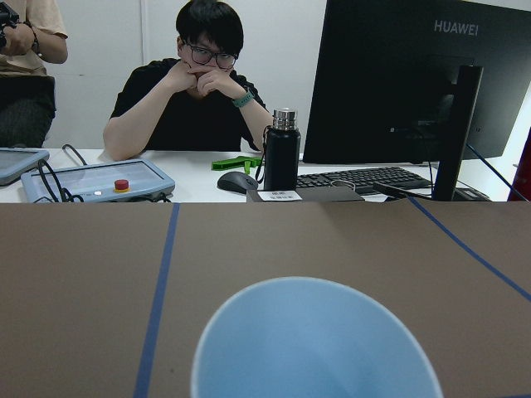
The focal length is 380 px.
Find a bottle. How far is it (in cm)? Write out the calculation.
Position in the image: (283, 138)
Edges: (264, 148), (298, 149)
Size in the image = sqrt((298 - 264)^2 + (149 - 148)^2) = 34 px
Physical size: about 7.0 cm
Depth = focal length * physical size / size in the image = 380 * 7.0 / 34 = 78.2 cm
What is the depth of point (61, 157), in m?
1.094
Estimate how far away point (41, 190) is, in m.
0.808
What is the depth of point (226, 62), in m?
1.112
